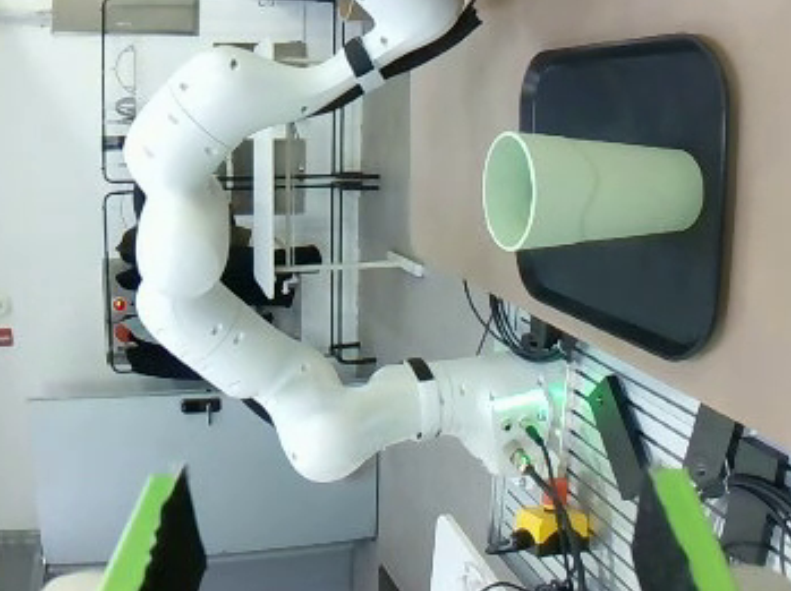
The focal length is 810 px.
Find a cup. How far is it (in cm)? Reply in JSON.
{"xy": [556, 189], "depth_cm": 55.1}
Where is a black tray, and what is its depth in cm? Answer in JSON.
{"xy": [651, 91], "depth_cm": 66.0}
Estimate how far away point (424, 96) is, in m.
1.213
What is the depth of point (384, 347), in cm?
422.9
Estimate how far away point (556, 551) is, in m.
1.033
